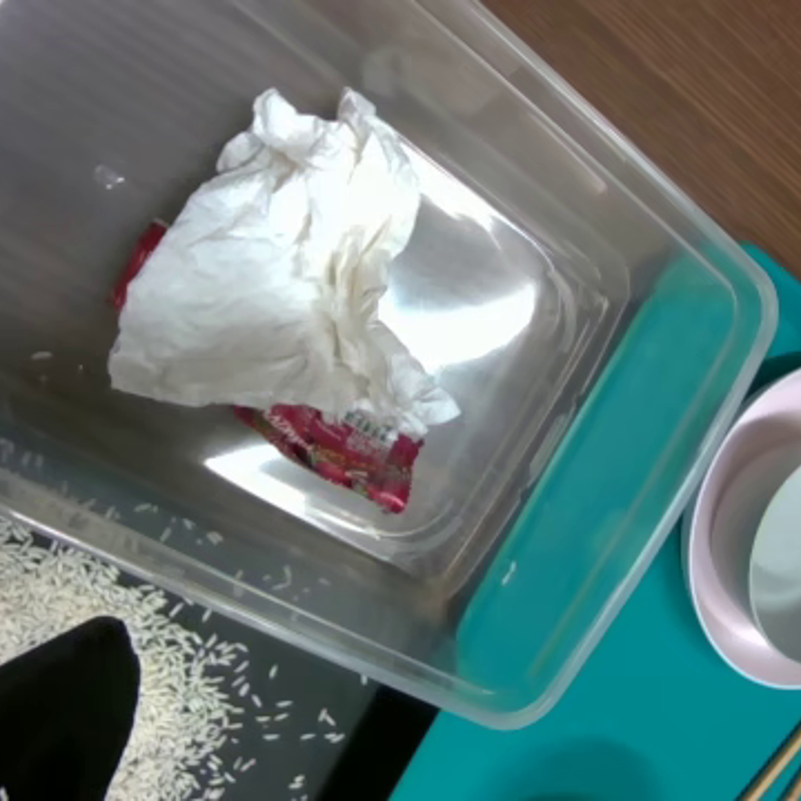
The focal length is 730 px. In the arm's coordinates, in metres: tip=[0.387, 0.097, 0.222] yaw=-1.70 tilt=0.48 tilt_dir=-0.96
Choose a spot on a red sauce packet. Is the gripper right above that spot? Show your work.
Red sauce packet: at (357, 455)
Spot straight below the gripper: (301, 424)
Offset right in the picture ≈ 0.021 m
Offset up in the picture ≈ -0.013 m
Picture right, in the arm's axes = (cos(yaw), sin(yaw)) = (cos(-1.70), sin(-1.70)) = (-0.129, -0.992)
Picture up, in the arm's axes = (-sin(yaw), cos(yaw)) = (0.992, -0.129)
Move = offset right × picture right + offset up × picture up = 0.021 × (-0.129, -0.992) + (-0.013) × (0.992, -0.129) = (-0.016, -0.019) m
New position = tip + move = (0.387, 0.097) + (-0.016, -0.019) = (0.371, 0.078) m
Distance to move = √((-0.016)² + (-0.019)²) = 0.025 m
Lined up (within 0.02 m)? 0.025 ≥ 0.02, so no
